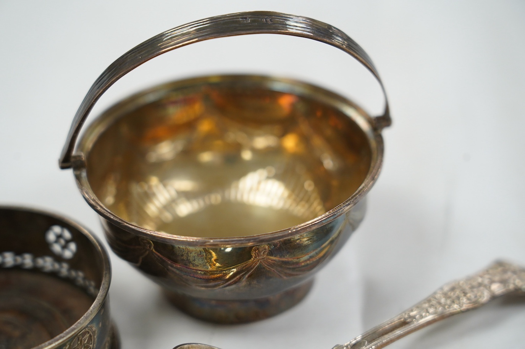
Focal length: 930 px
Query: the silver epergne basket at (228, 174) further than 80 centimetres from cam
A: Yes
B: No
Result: B
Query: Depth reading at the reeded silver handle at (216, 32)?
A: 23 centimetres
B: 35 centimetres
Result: B
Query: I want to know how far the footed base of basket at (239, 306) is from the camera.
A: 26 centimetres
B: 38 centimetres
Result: B
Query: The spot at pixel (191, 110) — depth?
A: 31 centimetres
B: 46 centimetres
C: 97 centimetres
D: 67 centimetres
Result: B
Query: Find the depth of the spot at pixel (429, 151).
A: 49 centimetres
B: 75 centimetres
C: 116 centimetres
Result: A
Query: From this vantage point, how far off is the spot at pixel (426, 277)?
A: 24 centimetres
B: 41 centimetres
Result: B
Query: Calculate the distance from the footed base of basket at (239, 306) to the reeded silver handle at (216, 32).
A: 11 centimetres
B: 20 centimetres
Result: A
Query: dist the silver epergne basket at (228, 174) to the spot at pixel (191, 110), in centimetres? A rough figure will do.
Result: 4 centimetres.
